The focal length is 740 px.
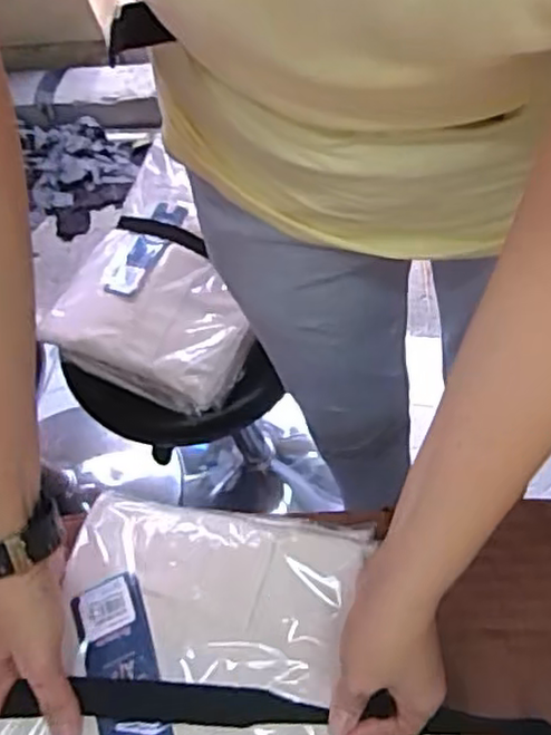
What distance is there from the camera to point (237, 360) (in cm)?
81.7

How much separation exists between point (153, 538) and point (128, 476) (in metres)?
0.75

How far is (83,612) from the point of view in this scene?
516 mm

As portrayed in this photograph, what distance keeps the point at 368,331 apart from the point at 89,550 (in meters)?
0.30

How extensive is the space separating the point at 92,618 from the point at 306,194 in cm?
31.2

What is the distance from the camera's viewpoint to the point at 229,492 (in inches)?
49.46

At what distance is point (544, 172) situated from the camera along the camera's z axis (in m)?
0.32

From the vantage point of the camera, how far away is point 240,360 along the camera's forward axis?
821 millimetres

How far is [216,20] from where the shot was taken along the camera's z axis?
0.30 metres

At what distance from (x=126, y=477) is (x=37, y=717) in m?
0.78

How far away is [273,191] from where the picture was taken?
49.8 centimetres

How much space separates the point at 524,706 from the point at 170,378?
46.4cm

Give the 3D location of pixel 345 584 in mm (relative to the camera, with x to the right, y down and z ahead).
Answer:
(47, 144, 482)

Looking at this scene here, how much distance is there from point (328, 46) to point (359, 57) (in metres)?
0.01

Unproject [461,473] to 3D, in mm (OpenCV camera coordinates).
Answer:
(96, 55, 369)

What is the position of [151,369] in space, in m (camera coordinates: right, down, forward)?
(-0.121, 0.004, 0.784)

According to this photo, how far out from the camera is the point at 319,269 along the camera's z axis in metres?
0.59

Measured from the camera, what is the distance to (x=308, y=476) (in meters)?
1.20
